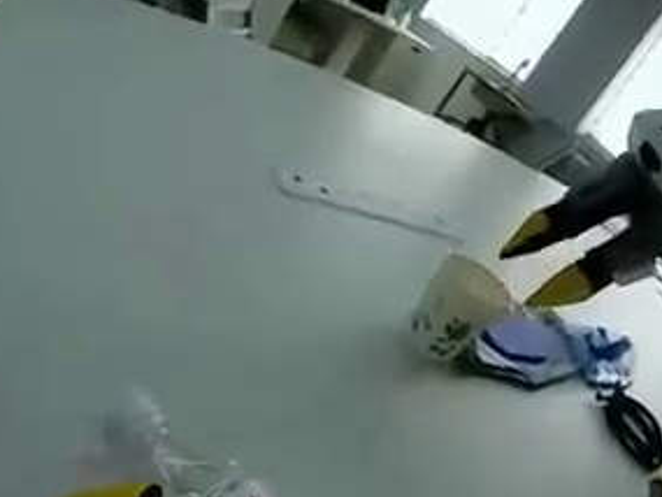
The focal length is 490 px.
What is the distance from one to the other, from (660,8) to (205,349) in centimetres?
333.9

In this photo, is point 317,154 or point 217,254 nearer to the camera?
point 217,254

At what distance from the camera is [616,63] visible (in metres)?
2.574

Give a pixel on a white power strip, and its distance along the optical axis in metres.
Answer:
[368, 200], 0.619 metres

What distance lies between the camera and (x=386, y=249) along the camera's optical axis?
1.771 feet

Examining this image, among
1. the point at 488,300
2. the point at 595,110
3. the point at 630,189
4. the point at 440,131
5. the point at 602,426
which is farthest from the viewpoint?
the point at 595,110

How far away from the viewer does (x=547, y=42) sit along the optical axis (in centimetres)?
316.7

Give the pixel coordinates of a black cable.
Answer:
[632, 423]

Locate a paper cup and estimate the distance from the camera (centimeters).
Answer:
(451, 307), 38.0 centimeters

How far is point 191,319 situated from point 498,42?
3.966 m

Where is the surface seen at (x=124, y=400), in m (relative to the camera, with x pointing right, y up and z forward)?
(-0.119, -0.083, 0.249)

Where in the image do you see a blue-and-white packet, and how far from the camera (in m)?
[542, 344], 0.516 m

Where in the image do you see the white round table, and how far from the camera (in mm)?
[45,233], 311 mm

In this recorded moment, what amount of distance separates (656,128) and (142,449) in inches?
14.14

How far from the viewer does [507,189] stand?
106.1 centimetres

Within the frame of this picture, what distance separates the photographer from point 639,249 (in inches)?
11.56

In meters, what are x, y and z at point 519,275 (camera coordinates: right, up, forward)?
(0.278, -0.038, 0.685)

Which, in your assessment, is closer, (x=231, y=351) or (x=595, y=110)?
(x=231, y=351)

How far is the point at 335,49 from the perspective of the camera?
4.150 m

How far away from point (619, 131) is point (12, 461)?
10.464 ft

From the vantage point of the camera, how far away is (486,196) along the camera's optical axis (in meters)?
0.931

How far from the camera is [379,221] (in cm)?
59.1
